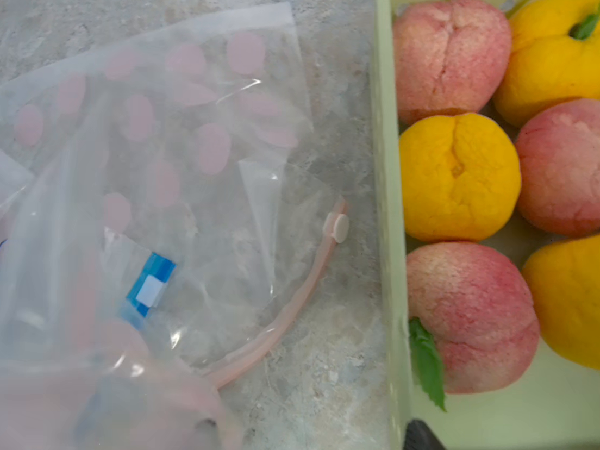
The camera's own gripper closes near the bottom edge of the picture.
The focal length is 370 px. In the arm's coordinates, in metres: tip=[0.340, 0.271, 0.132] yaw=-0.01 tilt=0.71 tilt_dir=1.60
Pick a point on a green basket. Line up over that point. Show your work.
Green basket: pixel (557, 444)
Spot straight below the gripper: (322, 382)
Error right in the image ≈ 0.131 m
Error up in the image ≈ -0.029 m
Image right, in the arm's axes = (cos(yaw), sin(yaw)) = (cos(-0.01), sin(-0.01)) = (1.000, -0.010)
Image up, in the arm's axes = (-sin(yaw), cos(yaw)) = (0.010, 1.000)
Move = error right × image right + error up × image up = 0.131 × (1.000, -0.010) + (-0.029) × (0.010, 1.000) = (0.131, -0.030) m
New position = tip + move = (0.340, 0.271) + (0.131, -0.030) = (0.471, 0.241) m
Length of the move = √(0.131² + (-0.030)²) = 0.134 m
Lined up to begin with (within 0.02 m)? 0.134 ≥ 0.02, so no
